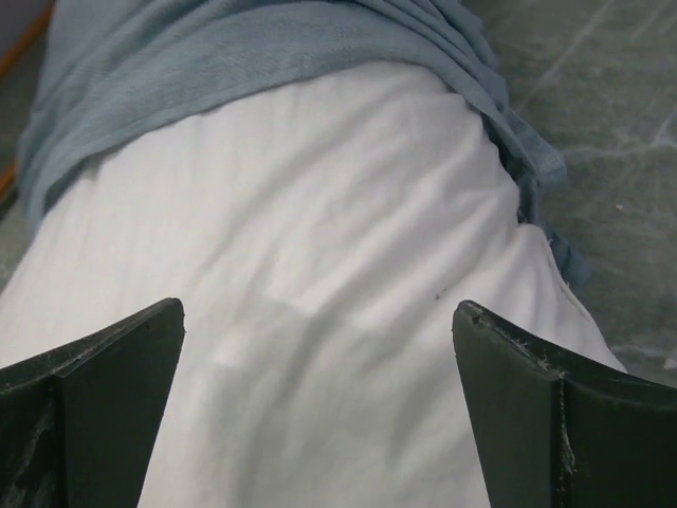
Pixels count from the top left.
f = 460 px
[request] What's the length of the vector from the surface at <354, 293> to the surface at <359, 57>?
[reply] 5.0 inches.
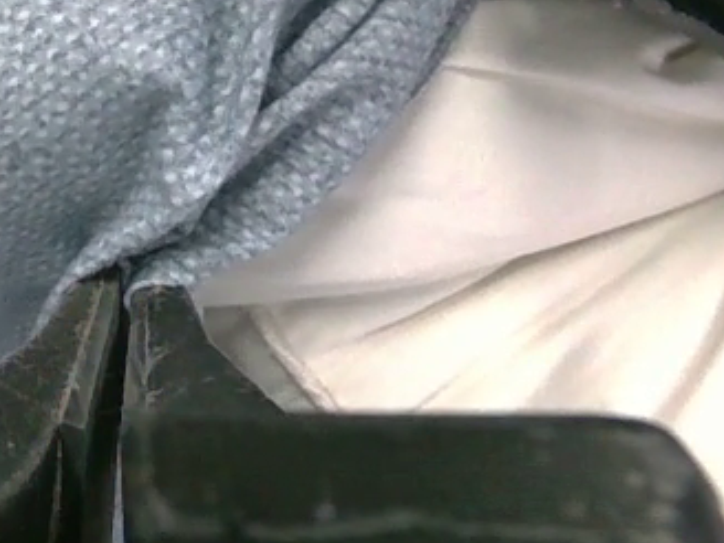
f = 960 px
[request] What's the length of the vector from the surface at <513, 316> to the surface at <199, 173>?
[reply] 3.1 inches.
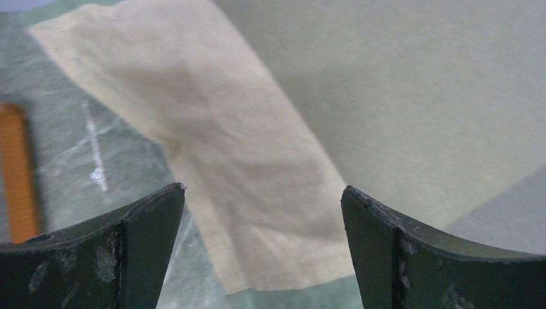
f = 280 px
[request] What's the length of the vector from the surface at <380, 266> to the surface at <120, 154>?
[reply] 12.0 inches.
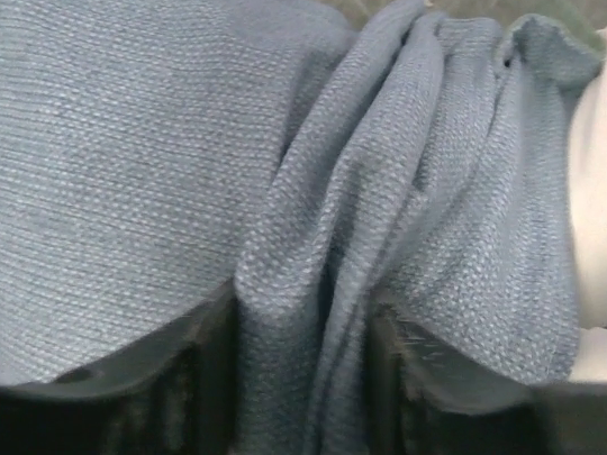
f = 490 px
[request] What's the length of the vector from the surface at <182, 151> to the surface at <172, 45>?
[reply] 1.5 inches.
